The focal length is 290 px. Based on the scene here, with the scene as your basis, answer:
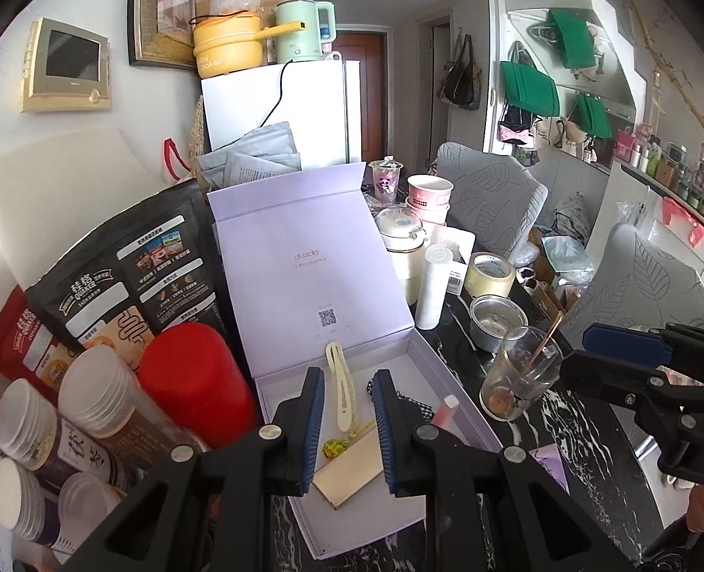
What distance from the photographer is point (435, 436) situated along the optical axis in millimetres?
73

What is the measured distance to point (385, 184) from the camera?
771 millimetres

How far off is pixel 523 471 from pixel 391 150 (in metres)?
3.964

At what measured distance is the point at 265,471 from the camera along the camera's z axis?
6.3cm

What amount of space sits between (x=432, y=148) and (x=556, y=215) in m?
1.684

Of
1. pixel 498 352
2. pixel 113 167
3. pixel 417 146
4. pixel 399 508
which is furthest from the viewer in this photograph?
pixel 417 146

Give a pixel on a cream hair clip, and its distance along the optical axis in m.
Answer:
[342, 393], 0.334 m

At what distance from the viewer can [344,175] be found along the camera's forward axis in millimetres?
402

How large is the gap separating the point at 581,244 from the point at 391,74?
2902mm

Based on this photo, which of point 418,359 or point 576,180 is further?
point 576,180

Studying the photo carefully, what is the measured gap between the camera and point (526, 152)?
1631 millimetres

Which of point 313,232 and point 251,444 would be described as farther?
point 313,232

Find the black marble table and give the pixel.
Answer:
(597, 435)

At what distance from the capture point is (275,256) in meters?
0.375

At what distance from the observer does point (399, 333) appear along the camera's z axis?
38.2 cm

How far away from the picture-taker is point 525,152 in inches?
64.29

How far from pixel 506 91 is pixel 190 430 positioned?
206.5cm

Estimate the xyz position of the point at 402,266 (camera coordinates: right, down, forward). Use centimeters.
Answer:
(7.5, -2.9, 43.0)

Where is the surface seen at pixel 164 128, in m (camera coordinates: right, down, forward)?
(-0.501, -0.434, 0.578)
